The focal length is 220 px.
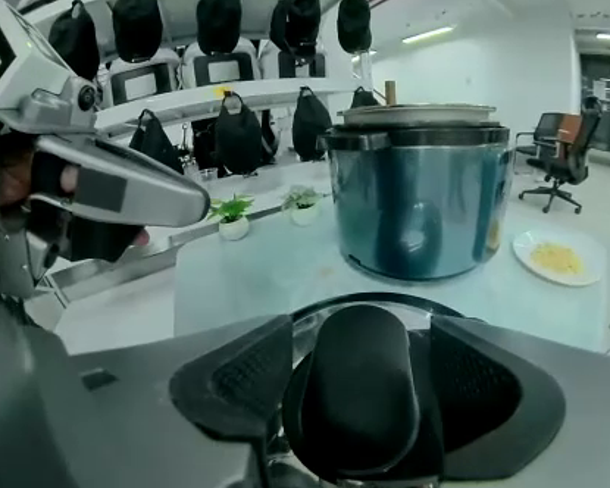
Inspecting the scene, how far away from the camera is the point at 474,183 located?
0.170 meters

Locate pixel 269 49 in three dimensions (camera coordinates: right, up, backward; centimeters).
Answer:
(-19.7, 82.3, -75.9)

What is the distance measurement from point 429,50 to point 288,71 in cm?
463.2

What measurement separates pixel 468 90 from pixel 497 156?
4.673 meters

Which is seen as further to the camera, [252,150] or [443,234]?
[252,150]

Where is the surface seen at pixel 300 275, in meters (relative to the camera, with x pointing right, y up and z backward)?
(-0.007, -0.048, -0.344)

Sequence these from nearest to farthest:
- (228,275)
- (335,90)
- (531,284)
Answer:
1. (531,284)
2. (228,275)
3. (335,90)

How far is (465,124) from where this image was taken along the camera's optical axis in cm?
15.5

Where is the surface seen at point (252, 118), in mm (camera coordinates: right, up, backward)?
(-179, 382, -632)

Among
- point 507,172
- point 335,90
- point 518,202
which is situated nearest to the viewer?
point 507,172

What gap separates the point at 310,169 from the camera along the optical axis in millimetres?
1133

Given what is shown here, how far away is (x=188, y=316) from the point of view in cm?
30.2

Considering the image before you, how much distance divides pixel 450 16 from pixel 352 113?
5070 mm

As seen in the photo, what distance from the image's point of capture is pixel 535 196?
1574 mm

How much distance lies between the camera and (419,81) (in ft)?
11.559

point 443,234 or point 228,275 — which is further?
point 228,275

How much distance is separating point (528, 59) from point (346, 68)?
3.764 m

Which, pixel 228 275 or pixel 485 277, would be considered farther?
pixel 228 275

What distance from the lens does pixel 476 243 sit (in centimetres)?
20.4

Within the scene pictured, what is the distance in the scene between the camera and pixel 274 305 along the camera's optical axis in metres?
0.298

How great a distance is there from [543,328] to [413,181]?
221 mm

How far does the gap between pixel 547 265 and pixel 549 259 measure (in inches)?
0.72

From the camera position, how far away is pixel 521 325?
0.547ft
